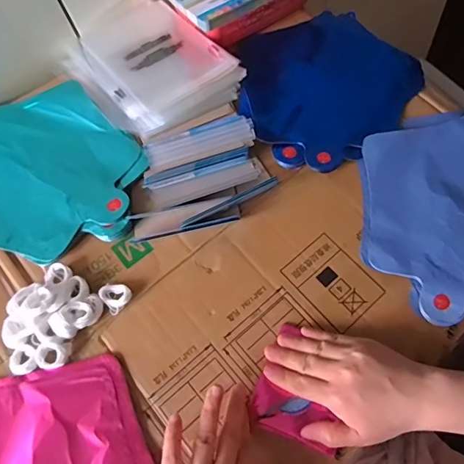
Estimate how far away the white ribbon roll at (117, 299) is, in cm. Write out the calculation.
Opposite edges: (101, 286), (119, 312)
Physical size ~ 3.1 cm
Size in the image = sqrt((119 - 101)**2 + (312 - 286)**2) = 32 px
Focal length ~ 440 px
Depth = focal length * physical size / size in the image = 440 * 3.1 / 32 = 42.6 cm
